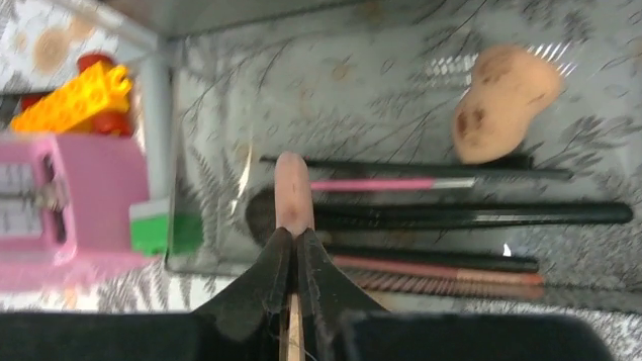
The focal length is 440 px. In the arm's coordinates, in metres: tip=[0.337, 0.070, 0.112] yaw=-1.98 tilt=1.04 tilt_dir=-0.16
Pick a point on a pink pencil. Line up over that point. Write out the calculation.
Pink pencil: at (357, 184)
Where the gripper would land: (370, 237)
Error right in the image ≈ -0.004 m
Error up in the image ≈ 0.029 m
Image right, in the arm's axes = (cos(yaw), sin(yaw)) = (cos(-1.98), sin(-1.98)) = (-0.398, -0.917)
Image up, in the arm's axes = (-sin(yaw), cos(yaw)) = (0.917, -0.398)
Move = error right × image right + error up × image up = -0.004 × (-0.398, -0.917) + 0.029 × (0.917, -0.398) = (0.028, -0.008) m
Target = tip + move = (0.337, 0.070) + (0.028, -0.008) = (0.365, 0.062) m
Distance to move = √(0.028² + (-0.008)²) = 0.029 m
Lined up before the move (within 0.02 m)? 0.029 ≥ 0.02, so no
